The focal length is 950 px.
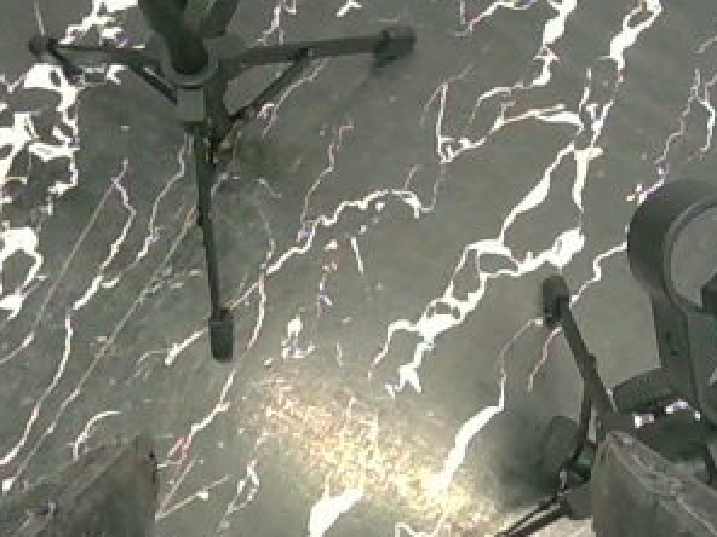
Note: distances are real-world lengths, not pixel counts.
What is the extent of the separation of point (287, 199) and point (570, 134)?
13.9 centimetres

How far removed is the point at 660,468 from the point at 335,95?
364 mm

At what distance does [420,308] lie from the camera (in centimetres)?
43.9

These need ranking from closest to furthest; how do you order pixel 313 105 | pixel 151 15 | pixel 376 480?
pixel 151 15, pixel 376 480, pixel 313 105

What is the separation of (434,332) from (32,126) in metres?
0.216

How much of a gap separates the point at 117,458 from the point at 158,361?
311mm

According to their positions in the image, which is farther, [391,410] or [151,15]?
[391,410]

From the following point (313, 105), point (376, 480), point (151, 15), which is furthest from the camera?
point (313, 105)

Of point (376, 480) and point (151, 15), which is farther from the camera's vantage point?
point (376, 480)

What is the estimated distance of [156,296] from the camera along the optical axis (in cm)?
44.2

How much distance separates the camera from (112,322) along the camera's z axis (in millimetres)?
439

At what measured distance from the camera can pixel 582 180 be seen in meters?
0.454

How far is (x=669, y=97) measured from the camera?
46.4 centimetres

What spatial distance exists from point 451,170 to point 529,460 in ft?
0.462

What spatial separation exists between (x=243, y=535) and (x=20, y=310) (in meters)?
0.146

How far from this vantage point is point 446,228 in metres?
0.448

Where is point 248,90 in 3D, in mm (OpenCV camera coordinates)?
(-53, -85, 467)

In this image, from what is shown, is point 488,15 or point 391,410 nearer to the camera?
point 391,410

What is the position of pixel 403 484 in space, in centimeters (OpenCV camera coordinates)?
(2.0, 9.7, 41.9)

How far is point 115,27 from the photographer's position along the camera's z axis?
0.476 m

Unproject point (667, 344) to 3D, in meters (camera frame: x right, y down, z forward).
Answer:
(0.074, 0.018, 0.226)

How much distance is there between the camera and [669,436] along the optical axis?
235mm

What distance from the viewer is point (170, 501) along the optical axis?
418 millimetres
